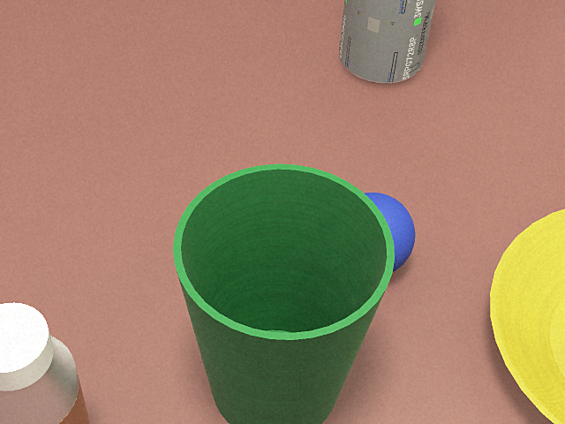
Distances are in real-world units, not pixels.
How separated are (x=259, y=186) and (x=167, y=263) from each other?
11.2 centimetres

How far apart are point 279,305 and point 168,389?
0.065 metres

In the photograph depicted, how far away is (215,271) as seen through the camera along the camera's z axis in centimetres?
41.0

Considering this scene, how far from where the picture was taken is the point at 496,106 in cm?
57.3

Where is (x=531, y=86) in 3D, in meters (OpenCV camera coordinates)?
(0.153, -0.078, 0.586)

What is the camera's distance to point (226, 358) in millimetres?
366

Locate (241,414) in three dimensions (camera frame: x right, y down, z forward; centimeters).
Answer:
(-1.8, 8.7, 40.9)

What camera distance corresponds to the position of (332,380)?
0.386 m

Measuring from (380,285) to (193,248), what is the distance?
7.9 cm

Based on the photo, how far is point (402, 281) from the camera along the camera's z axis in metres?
0.486

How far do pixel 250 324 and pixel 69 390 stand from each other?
11.1 centimetres

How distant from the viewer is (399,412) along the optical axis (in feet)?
1.439

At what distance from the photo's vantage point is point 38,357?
0.341 metres

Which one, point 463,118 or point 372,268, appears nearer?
point 372,268

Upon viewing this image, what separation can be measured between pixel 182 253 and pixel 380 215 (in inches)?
3.13

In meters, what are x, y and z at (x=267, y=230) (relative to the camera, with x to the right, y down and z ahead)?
(-0.006, 0.008, 0.413)

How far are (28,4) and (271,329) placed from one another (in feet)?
0.966

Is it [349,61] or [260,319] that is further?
[349,61]

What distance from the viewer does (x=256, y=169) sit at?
389mm

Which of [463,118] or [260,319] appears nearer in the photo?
[260,319]

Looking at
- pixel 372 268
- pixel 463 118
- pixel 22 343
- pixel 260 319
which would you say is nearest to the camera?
pixel 22 343

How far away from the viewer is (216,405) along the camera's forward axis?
43.5 cm

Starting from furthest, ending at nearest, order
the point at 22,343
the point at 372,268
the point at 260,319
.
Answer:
the point at 260,319
the point at 372,268
the point at 22,343
